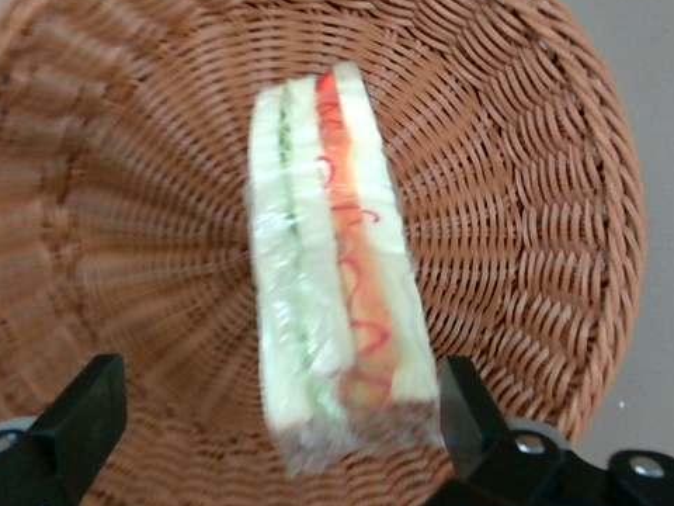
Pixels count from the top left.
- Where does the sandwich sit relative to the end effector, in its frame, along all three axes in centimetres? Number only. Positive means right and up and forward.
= 1.2, 2.4, 0.6
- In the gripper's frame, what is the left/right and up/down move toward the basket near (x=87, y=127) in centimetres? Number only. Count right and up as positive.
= -9.9, 6.6
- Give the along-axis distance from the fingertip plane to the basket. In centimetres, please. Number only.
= 10.2
